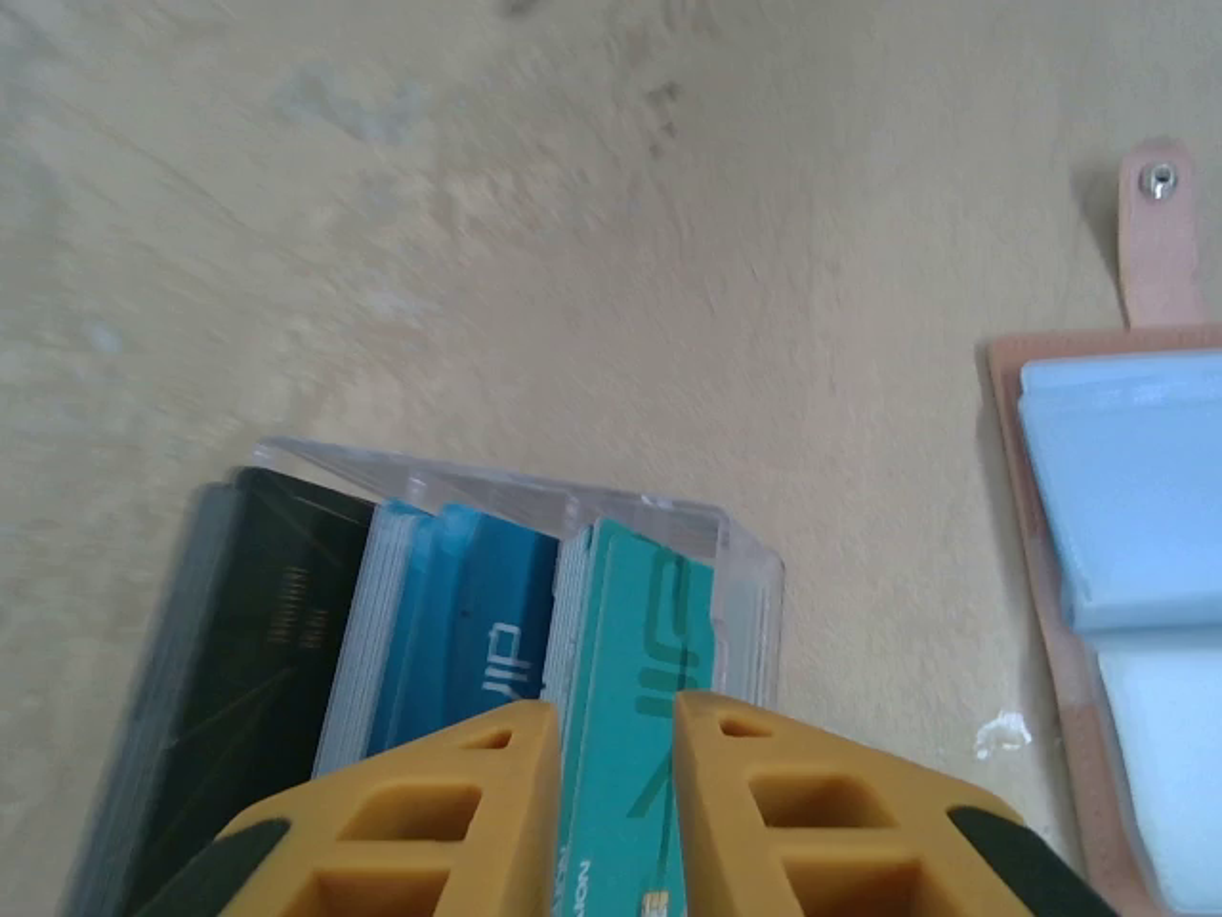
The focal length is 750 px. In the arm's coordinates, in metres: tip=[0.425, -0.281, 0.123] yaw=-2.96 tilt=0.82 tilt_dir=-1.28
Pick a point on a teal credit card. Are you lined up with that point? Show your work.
Teal credit card: pixel (646, 629)
Spot straight below the gripper: (643, 728)
Gap right in the picture ≈ 0.001 m
Gap up in the picture ≈ 0.020 m
Picture right, in the arm's axes = (cos(yaw), sin(yaw)) = (cos(-2.96), sin(-2.96)) = (-0.984, -0.181)
Picture up, in the arm's axes = (-sin(yaw), cos(yaw)) = (0.181, -0.984)
Move = gap right × picture right + gap up × picture up = 0.001 × (-0.984, -0.181) + 0.020 × (0.181, -0.984) = (0.003, -0.020) m
Goal = tip + move = (0.425, -0.281) + (0.003, -0.020) = (0.428, -0.301) m
Length of the move = √(0.003² + (-0.020)²) = 0.02022 m
Lined up (within 0.02 m)? 0.02022 ≥ 0.02, so no
